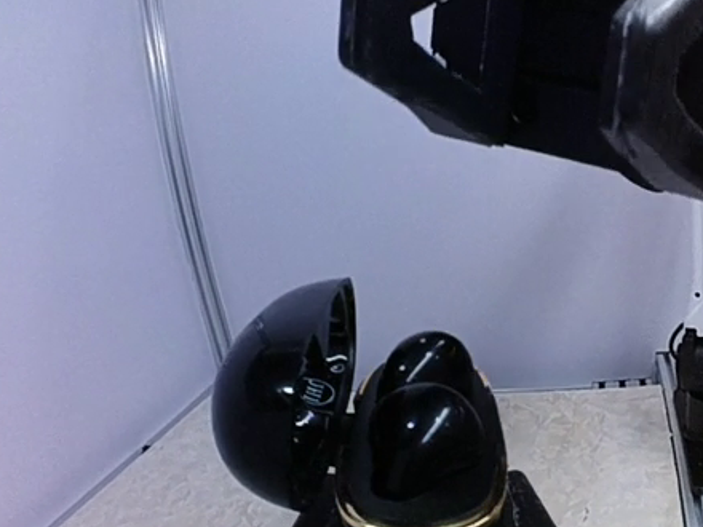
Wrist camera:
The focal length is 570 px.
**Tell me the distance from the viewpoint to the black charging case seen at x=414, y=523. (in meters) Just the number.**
0.068

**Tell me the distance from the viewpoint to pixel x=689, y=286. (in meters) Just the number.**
0.699

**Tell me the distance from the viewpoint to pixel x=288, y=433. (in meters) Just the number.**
0.089

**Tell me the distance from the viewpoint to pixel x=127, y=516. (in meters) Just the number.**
0.625

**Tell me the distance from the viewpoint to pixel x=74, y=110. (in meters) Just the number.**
0.738

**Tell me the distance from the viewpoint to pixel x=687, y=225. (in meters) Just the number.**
0.677

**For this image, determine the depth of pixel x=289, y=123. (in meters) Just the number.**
0.845

